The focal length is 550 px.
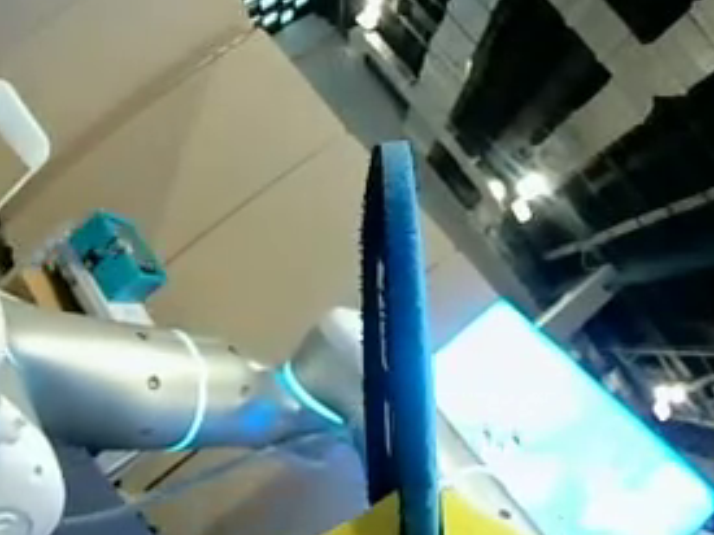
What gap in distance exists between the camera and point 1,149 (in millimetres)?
2130

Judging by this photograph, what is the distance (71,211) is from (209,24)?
114.8 cm

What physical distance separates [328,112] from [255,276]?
850 millimetres

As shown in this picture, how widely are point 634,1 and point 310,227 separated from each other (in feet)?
12.144

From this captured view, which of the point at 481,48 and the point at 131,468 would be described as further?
the point at 481,48

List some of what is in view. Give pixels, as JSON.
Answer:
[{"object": "insole", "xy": [398, 299]}]

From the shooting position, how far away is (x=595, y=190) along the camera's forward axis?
5977 mm

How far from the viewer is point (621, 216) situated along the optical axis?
586.8cm

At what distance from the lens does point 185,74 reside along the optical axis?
2.631 metres

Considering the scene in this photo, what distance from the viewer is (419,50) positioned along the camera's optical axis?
703.7 cm

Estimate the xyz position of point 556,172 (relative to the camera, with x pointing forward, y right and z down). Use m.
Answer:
(6.353, 2.424, -1.180)

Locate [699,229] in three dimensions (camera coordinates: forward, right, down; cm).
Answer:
(492.9, 354.9, -42.1)

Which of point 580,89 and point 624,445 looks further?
point 580,89

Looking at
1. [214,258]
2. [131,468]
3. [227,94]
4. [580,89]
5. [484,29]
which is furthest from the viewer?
[484,29]

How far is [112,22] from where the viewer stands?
216.3cm

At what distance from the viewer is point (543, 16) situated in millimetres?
4967

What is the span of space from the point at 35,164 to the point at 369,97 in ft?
21.677

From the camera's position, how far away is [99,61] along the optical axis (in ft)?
7.421
